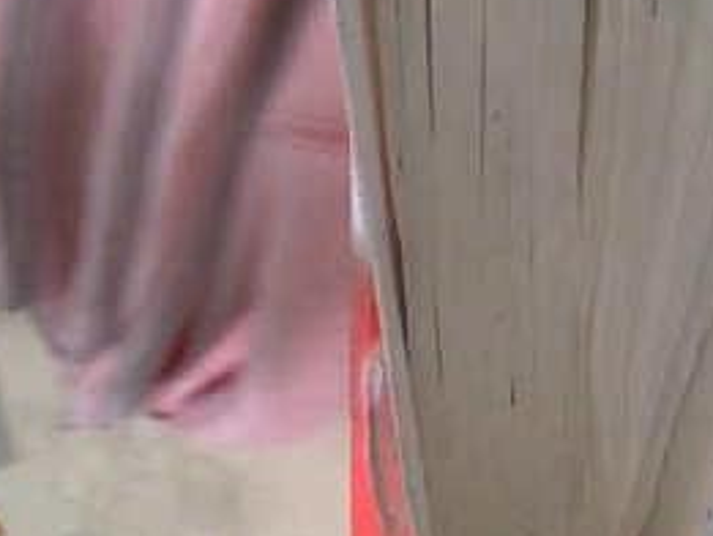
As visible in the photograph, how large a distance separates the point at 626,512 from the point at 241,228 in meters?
0.185

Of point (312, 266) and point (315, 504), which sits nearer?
point (312, 266)

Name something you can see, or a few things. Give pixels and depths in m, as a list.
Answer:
- comic (539, 154): 0.074 m

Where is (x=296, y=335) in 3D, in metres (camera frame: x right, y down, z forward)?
(-0.014, 0.017, 0.272)

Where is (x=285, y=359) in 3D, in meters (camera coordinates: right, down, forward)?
(-0.017, 0.023, 0.276)

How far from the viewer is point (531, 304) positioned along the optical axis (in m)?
0.077

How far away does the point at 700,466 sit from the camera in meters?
0.092

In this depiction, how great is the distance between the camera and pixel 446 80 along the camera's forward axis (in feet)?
0.228

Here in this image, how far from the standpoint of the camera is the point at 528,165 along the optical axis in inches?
2.91

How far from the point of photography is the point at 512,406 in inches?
3.06

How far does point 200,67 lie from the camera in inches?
9.89

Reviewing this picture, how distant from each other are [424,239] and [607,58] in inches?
0.77

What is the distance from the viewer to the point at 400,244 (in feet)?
0.233

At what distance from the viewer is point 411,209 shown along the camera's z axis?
71 mm

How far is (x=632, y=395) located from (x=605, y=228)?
0.015 meters

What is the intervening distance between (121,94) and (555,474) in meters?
0.213

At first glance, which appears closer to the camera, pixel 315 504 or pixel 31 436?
pixel 315 504

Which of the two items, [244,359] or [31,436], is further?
[31,436]
